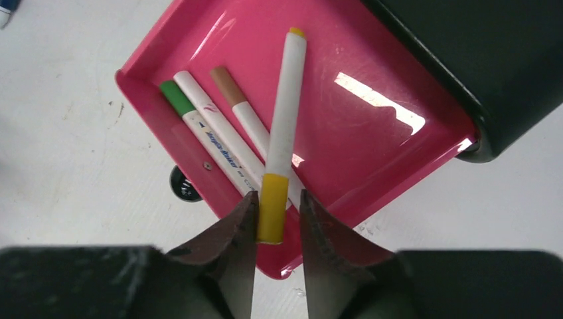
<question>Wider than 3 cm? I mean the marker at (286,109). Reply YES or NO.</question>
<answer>NO</answer>
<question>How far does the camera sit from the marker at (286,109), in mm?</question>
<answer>152 mm</answer>
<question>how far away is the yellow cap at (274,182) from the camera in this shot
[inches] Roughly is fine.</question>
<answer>5 in</answer>
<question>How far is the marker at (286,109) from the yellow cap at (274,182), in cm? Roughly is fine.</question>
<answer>4 cm</answer>
